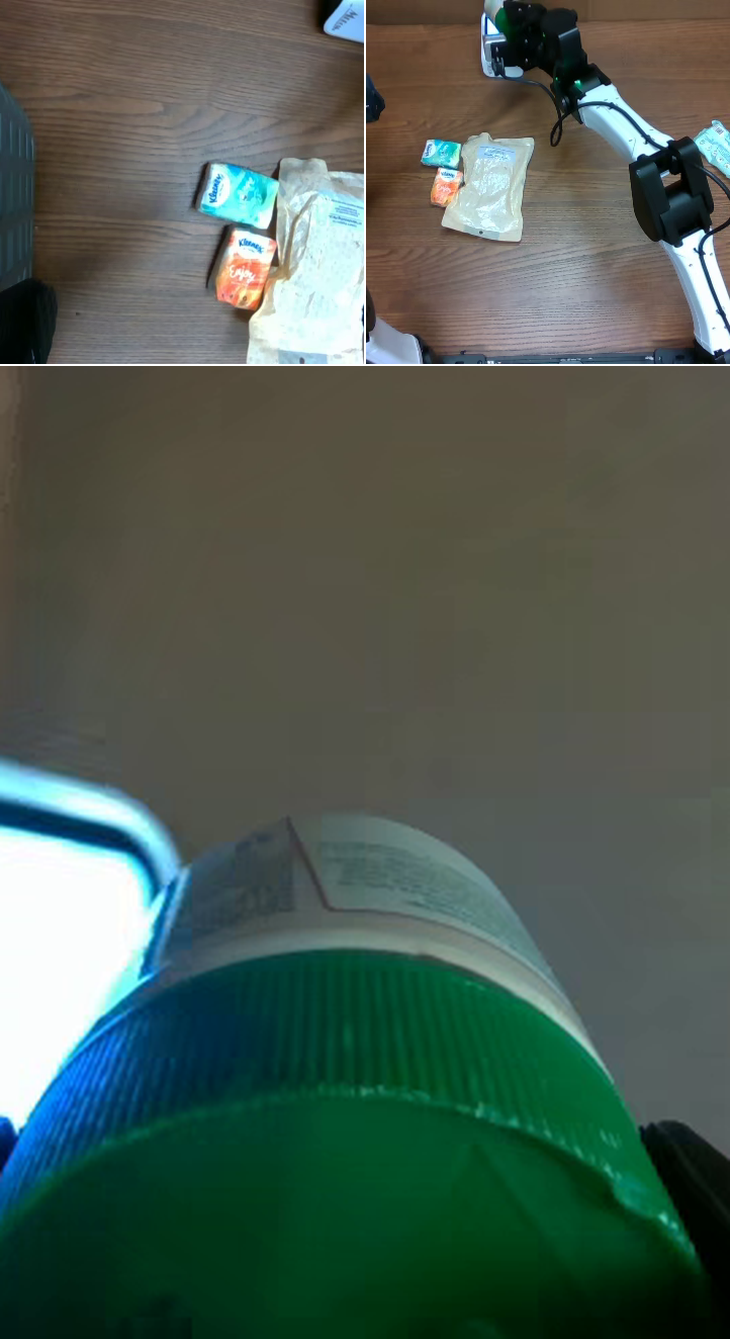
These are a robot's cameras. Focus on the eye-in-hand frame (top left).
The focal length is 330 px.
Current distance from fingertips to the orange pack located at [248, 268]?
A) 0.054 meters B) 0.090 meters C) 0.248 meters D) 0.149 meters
C)
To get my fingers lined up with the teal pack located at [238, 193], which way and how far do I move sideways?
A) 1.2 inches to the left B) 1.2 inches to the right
B)
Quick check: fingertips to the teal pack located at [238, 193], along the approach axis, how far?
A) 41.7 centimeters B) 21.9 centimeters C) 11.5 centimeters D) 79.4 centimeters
B)
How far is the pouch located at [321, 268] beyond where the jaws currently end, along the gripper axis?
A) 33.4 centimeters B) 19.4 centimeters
B)
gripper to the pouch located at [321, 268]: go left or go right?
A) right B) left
A)
